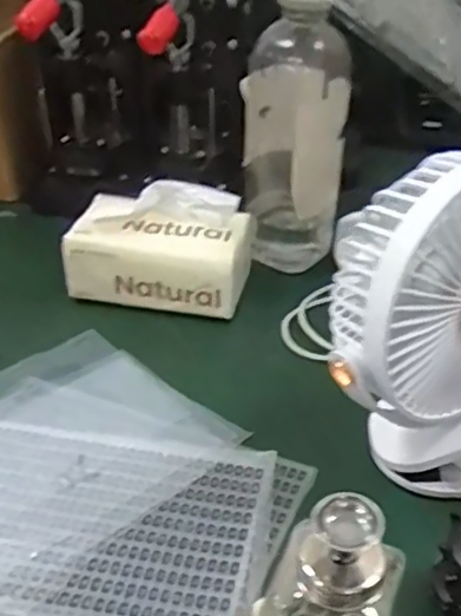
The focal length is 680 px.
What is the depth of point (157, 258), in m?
0.525
